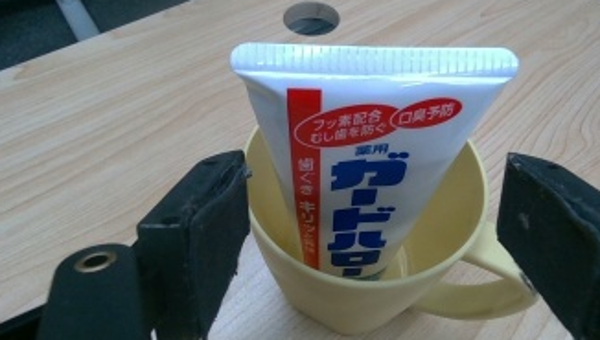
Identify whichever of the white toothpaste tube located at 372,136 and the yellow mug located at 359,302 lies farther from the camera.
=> The yellow mug
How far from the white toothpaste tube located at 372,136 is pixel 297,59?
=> 26 millimeters
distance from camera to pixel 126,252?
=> 70 millimeters
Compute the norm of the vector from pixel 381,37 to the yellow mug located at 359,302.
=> 260 millimeters
